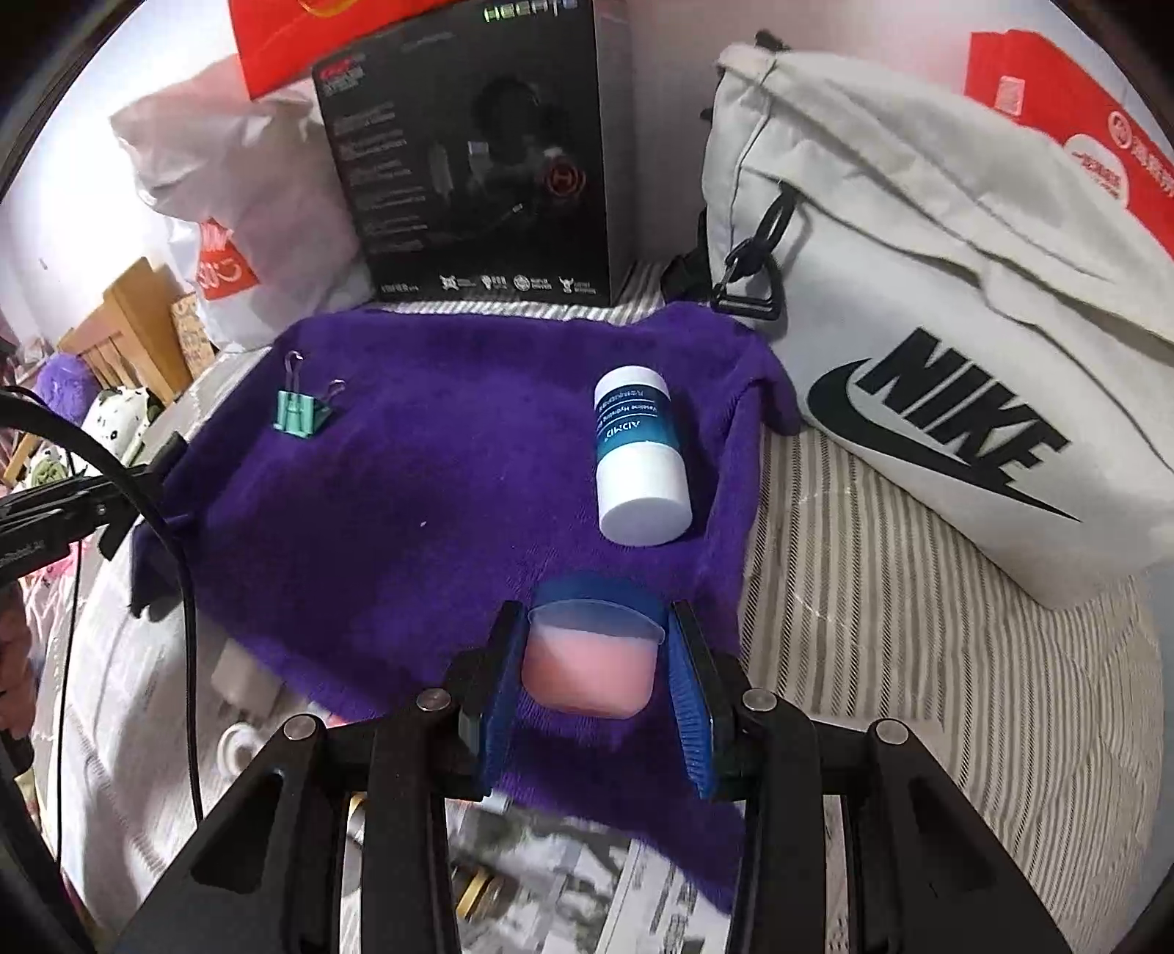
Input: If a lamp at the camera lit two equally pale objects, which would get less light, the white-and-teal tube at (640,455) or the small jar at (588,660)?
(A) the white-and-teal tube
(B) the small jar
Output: (A) the white-and-teal tube
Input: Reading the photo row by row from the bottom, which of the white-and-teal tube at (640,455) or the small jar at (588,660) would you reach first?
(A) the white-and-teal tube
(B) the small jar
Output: (B) the small jar
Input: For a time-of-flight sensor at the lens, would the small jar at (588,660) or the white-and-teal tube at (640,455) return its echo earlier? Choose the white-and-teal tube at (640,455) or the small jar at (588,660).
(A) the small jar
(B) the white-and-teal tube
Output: (A) the small jar
